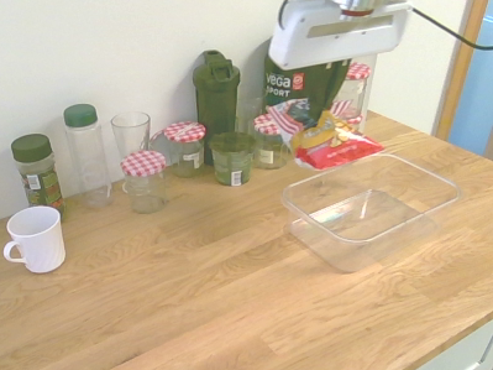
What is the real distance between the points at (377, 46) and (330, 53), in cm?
8.0
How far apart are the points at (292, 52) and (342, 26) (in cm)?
7.7
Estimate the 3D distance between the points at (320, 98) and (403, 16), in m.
0.141
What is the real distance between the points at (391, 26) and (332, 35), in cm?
9.7
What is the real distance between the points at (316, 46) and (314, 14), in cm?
4.4
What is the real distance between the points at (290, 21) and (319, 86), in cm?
12.7
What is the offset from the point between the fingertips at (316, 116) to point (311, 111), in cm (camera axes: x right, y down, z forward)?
-0.9, -0.6, -0.6
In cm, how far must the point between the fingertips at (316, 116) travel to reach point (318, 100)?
3.7
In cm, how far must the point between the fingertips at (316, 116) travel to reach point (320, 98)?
4.3
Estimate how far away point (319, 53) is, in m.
0.621
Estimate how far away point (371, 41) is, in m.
0.647
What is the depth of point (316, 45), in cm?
60.9
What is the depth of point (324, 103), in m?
0.697
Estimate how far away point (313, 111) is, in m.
0.717
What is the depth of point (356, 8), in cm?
58.5
